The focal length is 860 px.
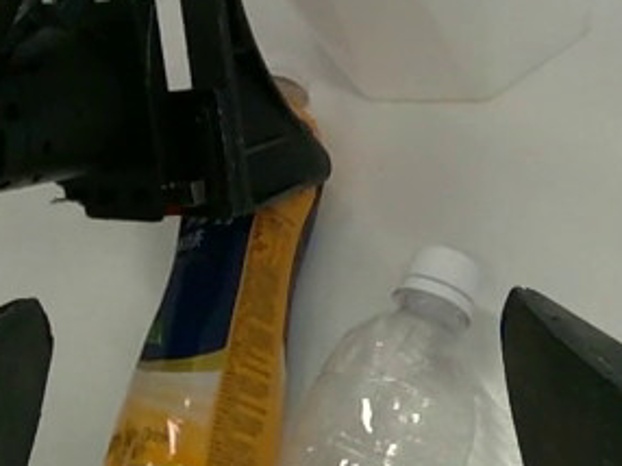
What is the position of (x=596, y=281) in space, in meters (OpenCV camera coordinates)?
(0.119, 0.020, 0.359)

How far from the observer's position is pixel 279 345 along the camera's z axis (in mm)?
348

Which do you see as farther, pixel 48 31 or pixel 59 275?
pixel 59 275

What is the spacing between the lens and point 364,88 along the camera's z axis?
446 millimetres

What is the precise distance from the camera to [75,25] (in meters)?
0.29

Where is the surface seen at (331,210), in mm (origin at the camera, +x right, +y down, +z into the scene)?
(10, -11, 423)

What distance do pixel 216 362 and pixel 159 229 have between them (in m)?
0.14

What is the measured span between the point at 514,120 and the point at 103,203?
199 mm

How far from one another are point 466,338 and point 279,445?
0.09 metres

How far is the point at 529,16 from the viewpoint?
0.38m

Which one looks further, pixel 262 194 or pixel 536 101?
pixel 536 101

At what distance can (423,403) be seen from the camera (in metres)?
0.35

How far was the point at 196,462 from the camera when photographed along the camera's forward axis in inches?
12.32

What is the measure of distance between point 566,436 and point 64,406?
34.5 centimetres

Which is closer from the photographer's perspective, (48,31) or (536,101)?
(48,31)

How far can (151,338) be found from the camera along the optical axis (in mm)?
353

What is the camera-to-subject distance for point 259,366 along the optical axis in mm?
336

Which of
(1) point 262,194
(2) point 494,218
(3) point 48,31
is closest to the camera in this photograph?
(3) point 48,31

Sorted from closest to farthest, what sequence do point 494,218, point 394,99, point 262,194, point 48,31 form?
1. point 48,31
2. point 262,194
3. point 494,218
4. point 394,99

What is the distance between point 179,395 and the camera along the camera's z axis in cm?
32.5

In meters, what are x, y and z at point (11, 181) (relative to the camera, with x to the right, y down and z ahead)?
(-0.099, -0.017, 0.284)

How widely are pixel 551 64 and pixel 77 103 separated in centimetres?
24.2

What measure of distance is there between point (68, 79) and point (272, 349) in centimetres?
13.1
